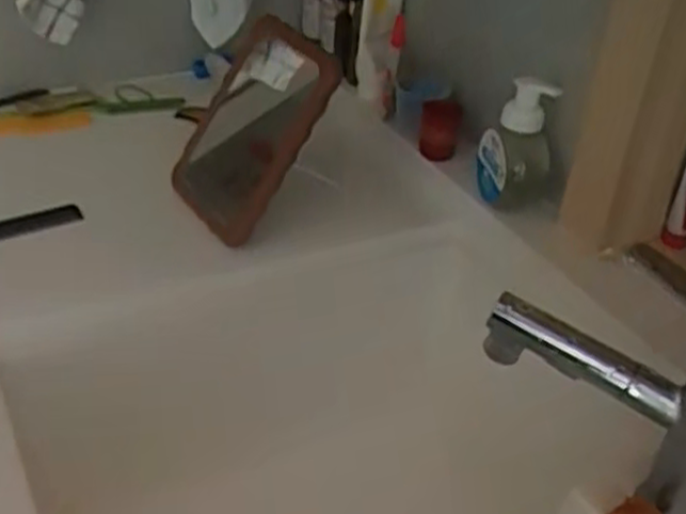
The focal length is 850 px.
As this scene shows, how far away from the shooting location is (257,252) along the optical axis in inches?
32.72

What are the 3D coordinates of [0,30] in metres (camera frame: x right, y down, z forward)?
(-0.399, -0.264, 0.985)

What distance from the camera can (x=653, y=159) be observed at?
30.15 inches

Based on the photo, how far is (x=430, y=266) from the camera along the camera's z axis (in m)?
0.867

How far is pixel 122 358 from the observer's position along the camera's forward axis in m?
0.752

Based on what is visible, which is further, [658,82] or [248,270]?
[248,270]

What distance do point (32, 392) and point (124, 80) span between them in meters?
0.490

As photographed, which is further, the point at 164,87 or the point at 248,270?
the point at 164,87

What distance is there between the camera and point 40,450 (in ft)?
2.418

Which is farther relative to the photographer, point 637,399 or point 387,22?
point 387,22

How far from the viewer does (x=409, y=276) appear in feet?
2.829

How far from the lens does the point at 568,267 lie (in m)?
0.833

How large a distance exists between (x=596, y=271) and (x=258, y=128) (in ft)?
2.123

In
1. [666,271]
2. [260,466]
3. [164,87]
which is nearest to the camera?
[666,271]

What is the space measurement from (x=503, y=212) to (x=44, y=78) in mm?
597

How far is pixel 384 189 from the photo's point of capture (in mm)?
916

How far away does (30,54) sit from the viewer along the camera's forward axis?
101.6 cm

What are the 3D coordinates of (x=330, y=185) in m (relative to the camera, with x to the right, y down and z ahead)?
(-0.014, -0.078, 0.914)

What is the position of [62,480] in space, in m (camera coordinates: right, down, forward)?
(-0.249, 0.198, 0.751)

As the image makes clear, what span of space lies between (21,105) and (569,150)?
2.231ft

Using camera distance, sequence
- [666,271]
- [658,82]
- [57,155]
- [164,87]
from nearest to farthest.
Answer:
[666,271], [658,82], [57,155], [164,87]

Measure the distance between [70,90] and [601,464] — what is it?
0.765 metres

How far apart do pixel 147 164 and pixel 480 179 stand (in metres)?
0.411
